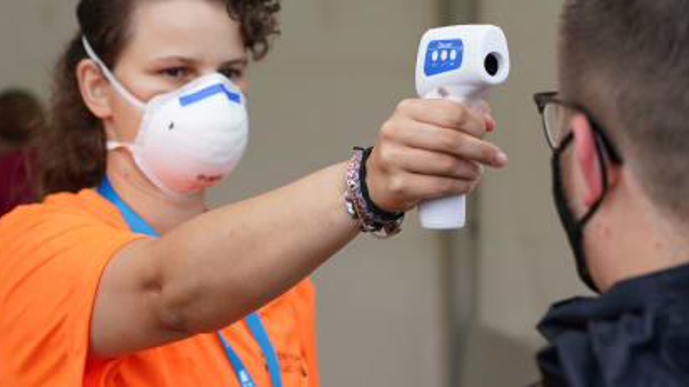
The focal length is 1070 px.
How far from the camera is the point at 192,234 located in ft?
4.48

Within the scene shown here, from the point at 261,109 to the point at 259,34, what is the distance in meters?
3.79

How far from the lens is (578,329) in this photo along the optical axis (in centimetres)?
107

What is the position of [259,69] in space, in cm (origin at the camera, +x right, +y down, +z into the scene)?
(-45, -65, 569)

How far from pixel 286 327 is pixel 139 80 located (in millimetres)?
482

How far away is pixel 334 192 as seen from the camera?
1308mm

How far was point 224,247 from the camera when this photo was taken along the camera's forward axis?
1.33 m

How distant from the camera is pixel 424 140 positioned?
1213 millimetres

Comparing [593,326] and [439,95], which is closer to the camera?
[593,326]

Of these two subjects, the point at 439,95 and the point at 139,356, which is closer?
the point at 439,95

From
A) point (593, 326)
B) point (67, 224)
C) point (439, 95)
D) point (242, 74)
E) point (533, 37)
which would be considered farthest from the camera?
point (533, 37)

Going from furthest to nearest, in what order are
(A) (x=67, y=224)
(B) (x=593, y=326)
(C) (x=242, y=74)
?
1. (C) (x=242, y=74)
2. (A) (x=67, y=224)
3. (B) (x=593, y=326)

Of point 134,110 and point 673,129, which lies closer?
point 673,129

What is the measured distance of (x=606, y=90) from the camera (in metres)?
1.06

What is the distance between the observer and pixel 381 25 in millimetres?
5655

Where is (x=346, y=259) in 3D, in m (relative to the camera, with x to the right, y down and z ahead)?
(0.01, 0.35, 5.76)

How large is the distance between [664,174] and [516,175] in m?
3.75

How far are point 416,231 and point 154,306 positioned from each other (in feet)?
14.4

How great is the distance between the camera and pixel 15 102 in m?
4.34

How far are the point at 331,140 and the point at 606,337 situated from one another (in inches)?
188

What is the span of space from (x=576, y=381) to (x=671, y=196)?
0.21 m

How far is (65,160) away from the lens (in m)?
1.95

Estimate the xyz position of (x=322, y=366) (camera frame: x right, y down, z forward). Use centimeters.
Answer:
(-12, 93, 576)
